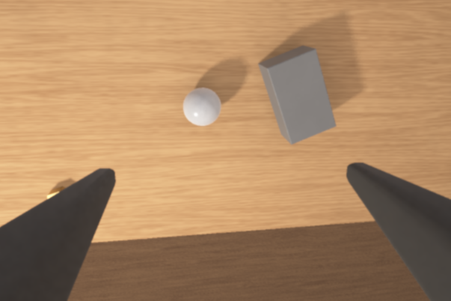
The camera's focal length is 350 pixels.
### The gripper needs to line up with the box @ (298,93); what side-to-side move does that take? I need it in centimeters. Use signs: + is left.
-9.4

### How far is it, along the gripper's heading, from the fingertips to the spot at pixel (58,1)? I need it in centimeters.
25.9

### Which way, and how far, should the hand shift sideways to be centered on the ball @ (202,106)? I need it in centimeters. Use signs: + is left.
+1.3

### gripper has to go right for the spot at pixel (375,51)? Return a boolean.
true

### To center the gripper's aim on the spot at pixel (58,1), which vertical direction in the camera picture?
up

### Is the gripper lined up with the spot at pixel (211,95) to within 3.9 centimetres? Return a boolean.
true

### Along the gripper's forward direction, how far do the fingertips have left to the ball @ (202,106)? I need it in centimeters.
23.5

